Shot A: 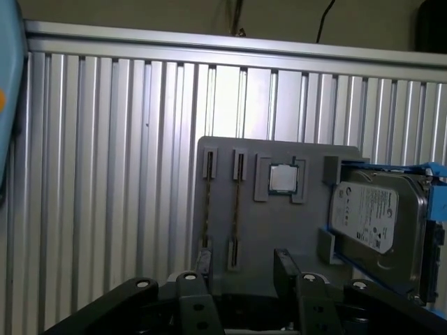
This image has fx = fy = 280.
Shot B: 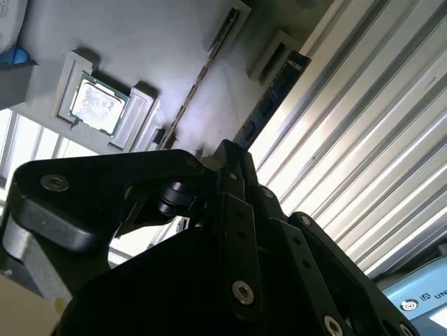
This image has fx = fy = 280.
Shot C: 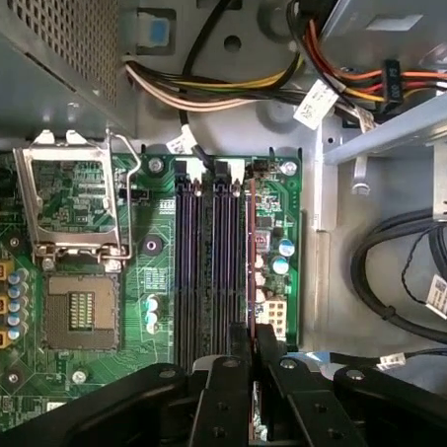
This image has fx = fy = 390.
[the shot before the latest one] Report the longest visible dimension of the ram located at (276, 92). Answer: 0.055 m
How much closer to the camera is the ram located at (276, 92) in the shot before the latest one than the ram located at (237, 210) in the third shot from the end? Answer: 0.200 m
